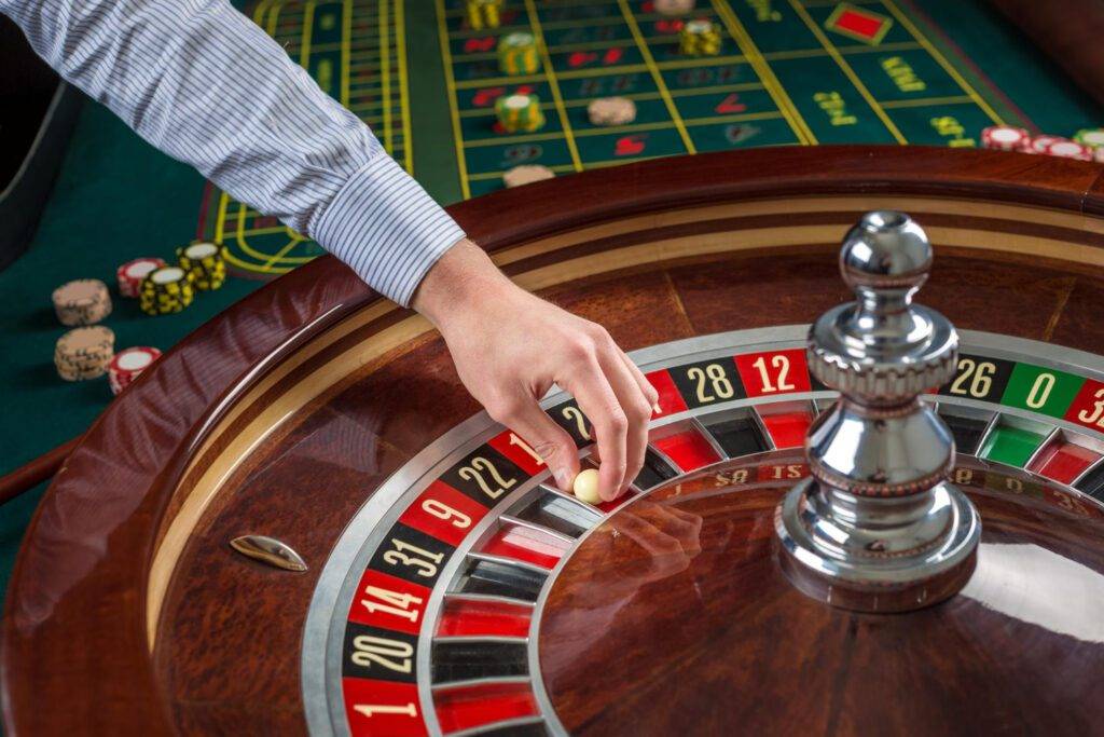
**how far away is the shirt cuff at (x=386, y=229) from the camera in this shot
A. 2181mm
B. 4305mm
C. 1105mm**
C.

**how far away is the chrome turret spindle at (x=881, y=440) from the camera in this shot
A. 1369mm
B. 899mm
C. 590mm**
B.

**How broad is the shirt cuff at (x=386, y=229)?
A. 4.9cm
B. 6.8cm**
B.

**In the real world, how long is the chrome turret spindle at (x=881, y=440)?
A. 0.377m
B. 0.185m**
B.

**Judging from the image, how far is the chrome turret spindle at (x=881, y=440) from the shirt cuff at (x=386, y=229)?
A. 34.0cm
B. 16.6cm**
A.

